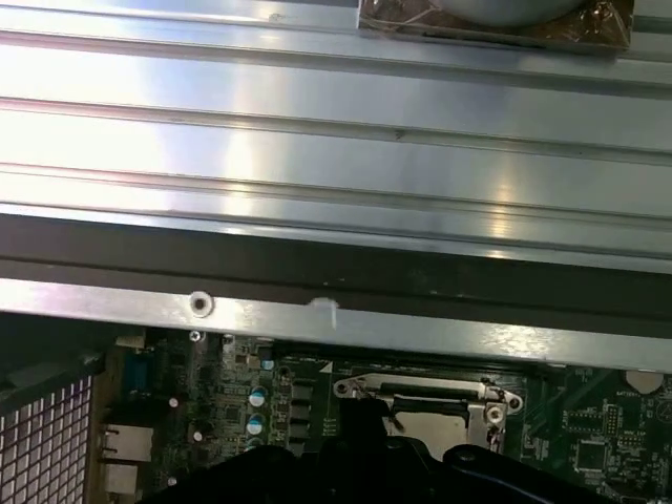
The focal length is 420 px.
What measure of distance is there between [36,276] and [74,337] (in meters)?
0.077

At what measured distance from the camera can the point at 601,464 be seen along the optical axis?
22.9cm

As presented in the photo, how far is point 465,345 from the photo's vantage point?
0.255 feet

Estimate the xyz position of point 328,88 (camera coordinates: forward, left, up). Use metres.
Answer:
(0.255, 0.004, 0.104)

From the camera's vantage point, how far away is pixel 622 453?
22.9 cm

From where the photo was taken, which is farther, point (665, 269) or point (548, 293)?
point (665, 269)

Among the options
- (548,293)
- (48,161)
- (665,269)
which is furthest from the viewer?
(48,161)

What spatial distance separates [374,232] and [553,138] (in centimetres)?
12.5

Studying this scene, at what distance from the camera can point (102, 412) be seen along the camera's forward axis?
20.2 centimetres

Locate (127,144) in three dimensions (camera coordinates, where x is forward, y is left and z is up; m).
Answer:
(0.251, 0.126, 0.069)

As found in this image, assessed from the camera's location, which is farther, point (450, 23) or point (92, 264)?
point (450, 23)

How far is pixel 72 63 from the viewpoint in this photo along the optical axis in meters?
0.247

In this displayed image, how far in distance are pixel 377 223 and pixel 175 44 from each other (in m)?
0.165

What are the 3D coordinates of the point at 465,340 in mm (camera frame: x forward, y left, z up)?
(78, -25, -15)

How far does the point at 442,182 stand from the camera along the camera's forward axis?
25.6 centimetres

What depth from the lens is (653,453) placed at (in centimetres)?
22.9

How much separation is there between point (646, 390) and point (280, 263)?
241 mm

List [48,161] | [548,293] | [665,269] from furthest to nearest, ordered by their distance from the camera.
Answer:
1. [48,161]
2. [665,269]
3. [548,293]

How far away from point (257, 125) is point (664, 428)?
0.291m

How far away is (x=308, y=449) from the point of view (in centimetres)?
22.8

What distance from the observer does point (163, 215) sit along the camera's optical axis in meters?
0.253

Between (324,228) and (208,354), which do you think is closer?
(208,354)

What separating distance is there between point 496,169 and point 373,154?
76mm
